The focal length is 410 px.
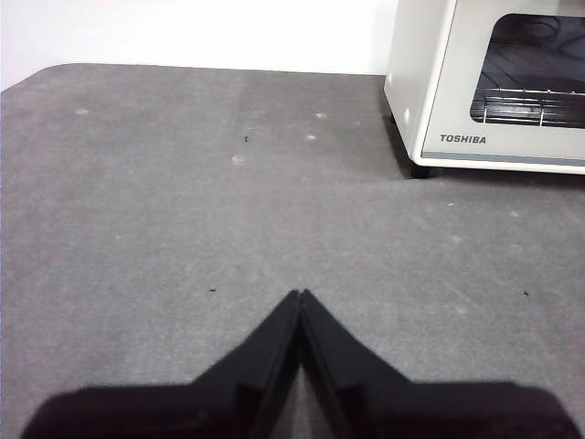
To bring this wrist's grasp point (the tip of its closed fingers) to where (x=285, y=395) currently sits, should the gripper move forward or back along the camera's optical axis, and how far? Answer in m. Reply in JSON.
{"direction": "back", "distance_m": 0.024}

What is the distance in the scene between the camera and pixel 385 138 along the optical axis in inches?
19.20

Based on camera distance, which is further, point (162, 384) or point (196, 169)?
point (196, 169)

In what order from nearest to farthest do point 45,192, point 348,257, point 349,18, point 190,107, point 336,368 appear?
point 336,368 < point 348,257 < point 45,192 < point 190,107 < point 349,18

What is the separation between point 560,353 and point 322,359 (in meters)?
0.230

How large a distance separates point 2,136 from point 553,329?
54.4 centimetres

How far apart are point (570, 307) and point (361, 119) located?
13.01 inches

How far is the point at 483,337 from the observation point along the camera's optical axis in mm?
258

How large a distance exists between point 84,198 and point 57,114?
0.209m

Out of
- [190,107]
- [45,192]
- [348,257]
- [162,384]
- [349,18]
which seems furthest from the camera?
[349,18]

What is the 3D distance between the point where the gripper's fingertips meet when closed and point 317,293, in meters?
0.162

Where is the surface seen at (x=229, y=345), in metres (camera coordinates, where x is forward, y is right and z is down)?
(0.246, -0.041, 0.074)

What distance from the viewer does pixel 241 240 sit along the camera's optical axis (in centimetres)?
32.5

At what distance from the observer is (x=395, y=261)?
313mm

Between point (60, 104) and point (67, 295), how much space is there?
14.20 inches

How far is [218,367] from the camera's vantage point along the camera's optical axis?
8.5 cm

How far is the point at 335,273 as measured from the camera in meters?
0.300

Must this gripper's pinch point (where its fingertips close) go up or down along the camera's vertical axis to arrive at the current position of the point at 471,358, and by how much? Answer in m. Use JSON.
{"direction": "down", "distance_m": 0.052}

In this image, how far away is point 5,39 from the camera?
65.2 cm

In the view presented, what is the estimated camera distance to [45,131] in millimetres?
467

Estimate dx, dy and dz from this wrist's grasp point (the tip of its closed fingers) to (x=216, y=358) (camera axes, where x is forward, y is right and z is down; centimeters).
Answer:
(11.5, -4.8, 5.0)

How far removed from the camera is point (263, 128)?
1.636 ft

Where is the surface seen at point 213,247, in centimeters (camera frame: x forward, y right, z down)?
(31.7, -6.6, 2.1)

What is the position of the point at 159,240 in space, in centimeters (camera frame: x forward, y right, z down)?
(32.1, -10.8, 1.5)

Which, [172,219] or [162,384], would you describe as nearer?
[162,384]

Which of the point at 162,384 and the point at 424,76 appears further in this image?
the point at 424,76

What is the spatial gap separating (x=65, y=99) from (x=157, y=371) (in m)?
0.461
